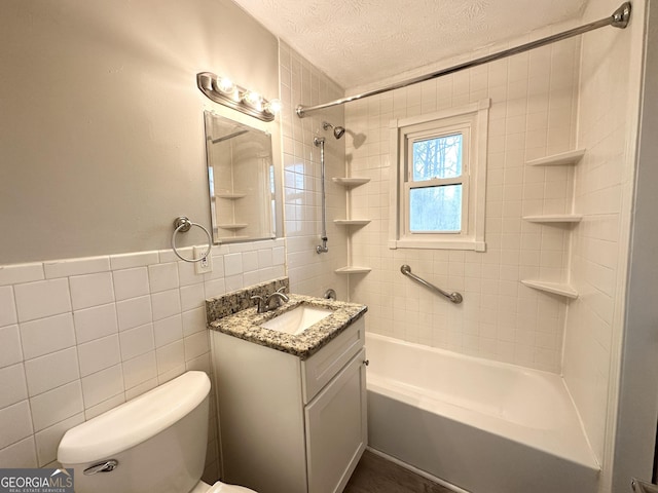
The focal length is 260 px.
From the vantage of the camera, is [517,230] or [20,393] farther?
[517,230]

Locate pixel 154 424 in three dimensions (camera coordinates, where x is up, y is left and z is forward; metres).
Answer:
(-0.55, 0.54, 0.79)

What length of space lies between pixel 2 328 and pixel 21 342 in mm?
61

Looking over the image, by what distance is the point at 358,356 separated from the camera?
1.32 meters

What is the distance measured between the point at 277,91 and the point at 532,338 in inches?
89.4

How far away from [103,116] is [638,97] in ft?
5.95

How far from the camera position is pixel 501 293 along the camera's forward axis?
177cm

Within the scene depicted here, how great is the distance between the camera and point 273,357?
994 mm

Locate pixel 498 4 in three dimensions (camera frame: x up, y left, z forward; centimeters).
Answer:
(124, -87, 132)

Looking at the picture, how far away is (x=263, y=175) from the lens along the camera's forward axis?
4.82ft

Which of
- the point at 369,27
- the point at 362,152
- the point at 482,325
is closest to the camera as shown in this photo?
the point at 369,27

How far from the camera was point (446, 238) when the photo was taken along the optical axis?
6.37 ft

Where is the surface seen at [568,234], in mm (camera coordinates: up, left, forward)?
(72, -1454, 1559)

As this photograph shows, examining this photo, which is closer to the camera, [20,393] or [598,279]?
[20,393]

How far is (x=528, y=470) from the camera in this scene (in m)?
1.17

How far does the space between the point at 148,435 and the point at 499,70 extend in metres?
2.52

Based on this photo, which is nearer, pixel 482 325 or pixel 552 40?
pixel 552 40

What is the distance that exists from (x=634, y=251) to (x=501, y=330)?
106cm

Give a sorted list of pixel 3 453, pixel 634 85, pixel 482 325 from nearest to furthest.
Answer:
pixel 3 453, pixel 634 85, pixel 482 325

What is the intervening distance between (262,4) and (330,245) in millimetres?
1487

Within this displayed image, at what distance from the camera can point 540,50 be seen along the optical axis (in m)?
1.54

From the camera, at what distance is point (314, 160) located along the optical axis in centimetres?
186

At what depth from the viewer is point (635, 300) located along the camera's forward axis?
0.91 m
